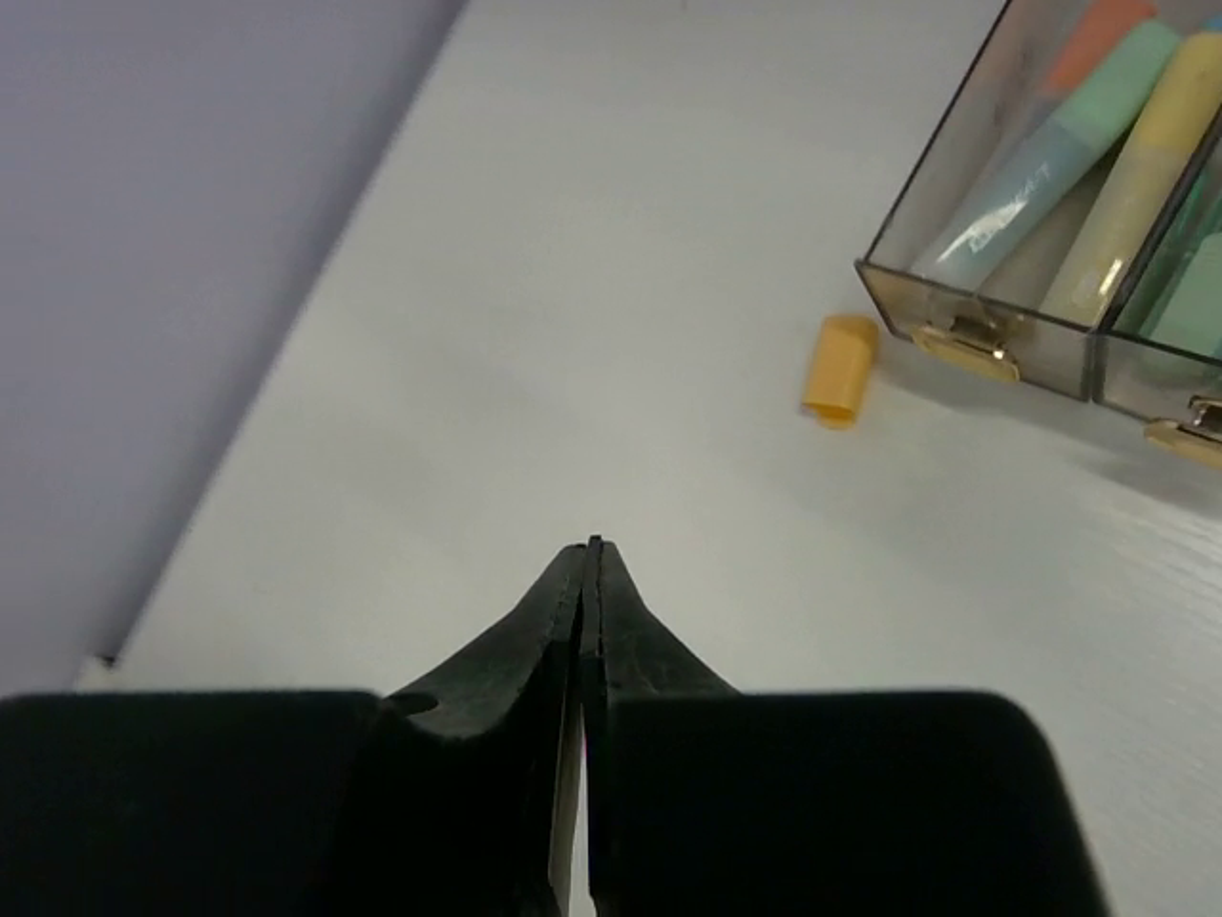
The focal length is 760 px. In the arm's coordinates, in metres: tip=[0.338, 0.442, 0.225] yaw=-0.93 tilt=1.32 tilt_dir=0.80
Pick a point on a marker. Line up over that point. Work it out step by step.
Marker: at (1003, 209)
Going straight down, the gripper lands at: (840, 668)
Error right in the image ≈ 0.090 m
Error up in the image ≈ 0.149 m
Image right, in the arm's axes = (cos(yaw), sin(yaw)) = (cos(-0.93), sin(-0.93)) = (0.598, -0.802)
Image up, in the arm's axes = (-sin(yaw), cos(yaw)) = (0.802, 0.598)
Move = error right · image right + error up · image up = 0.090 · (0.598, -0.802) + 0.149 · (0.802, 0.598) = (0.173, 0.017) m
Goal = tip + move = (0.338, 0.442) + (0.173, 0.017) = (0.511, 0.459) m
Distance to move = √(0.173² + 0.017²) = 0.174 m
Lined up to begin with (within 0.02 m)? 0.174 ≥ 0.02, so no
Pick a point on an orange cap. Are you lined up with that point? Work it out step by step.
Orange cap: at (1072, 67)
Going straight down, the gripper lands at: (840, 668)
Error right in the image ≈ 0.125 m
Error up in the image ≈ 0.208 m
Image right, in the arm's axes = (cos(yaw), sin(yaw)) = (cos(-0.93), sin(-0.93)) = (0.598, -0.802)
Image up, in the arm's axes = (-sin(yaw), cos(yaw)) = (0.802, 0.598)
Move = error right · image right + error up · image up = 0.125 · (0.598, -0.802) + 0.208 · (0.802, 0.598) = (0.242, 0.024) m
Goal = tip + move = (0.338, 0.442) + (0.242, 0.024) = (0.580, 0.466) m
Distance to move = √(0.242² + 0.024²) = 0.243 m
Lined up (within 0.02 m)? 0.243 ≥ 0.02, so no
